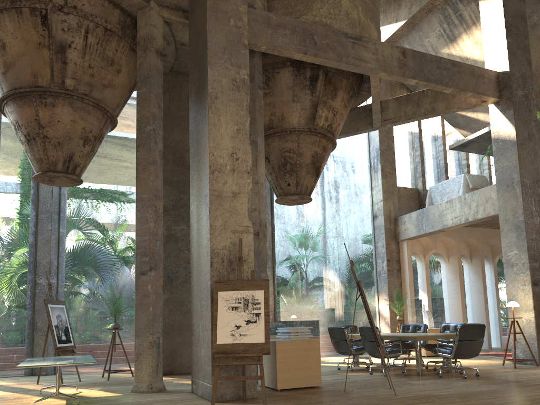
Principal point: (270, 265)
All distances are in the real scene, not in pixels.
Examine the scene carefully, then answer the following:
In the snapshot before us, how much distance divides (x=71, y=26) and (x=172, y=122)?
2788 mm

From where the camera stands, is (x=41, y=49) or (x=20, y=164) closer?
(x=41, y=49)

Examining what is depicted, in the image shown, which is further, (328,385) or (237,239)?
(328,385)

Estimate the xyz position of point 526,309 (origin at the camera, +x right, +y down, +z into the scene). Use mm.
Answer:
(5226, 899, 9441)

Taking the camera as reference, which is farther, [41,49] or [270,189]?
[270,189]

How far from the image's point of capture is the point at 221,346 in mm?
5549

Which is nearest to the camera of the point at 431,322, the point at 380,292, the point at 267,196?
the point at 267,196

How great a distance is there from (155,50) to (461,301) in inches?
439

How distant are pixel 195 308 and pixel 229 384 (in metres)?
1.32

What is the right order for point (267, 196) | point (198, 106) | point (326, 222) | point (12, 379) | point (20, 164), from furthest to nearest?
1. point (326, 222)
2. point (20, 164)
3. point (267, 196)
4. point (12, 379)
5. point (198, 106)

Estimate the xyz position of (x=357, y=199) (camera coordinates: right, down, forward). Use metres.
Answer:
(10.97, -8.31, 58.24)

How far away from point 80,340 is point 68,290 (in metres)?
6.07

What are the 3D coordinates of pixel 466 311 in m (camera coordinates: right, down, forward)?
(23.27, 5.54, 54.89)

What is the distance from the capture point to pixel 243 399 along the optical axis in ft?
19.5

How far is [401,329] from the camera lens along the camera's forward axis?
10.5m

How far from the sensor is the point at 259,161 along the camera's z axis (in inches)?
324

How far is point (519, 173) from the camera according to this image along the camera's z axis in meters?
9.66

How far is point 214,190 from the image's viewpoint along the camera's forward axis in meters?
6.30

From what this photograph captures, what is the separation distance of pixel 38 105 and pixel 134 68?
74.3 inches

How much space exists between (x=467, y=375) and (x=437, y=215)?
549 cm

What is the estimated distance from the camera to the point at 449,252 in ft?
48.2

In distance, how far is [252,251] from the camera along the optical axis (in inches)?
252

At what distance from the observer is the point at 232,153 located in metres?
6.47
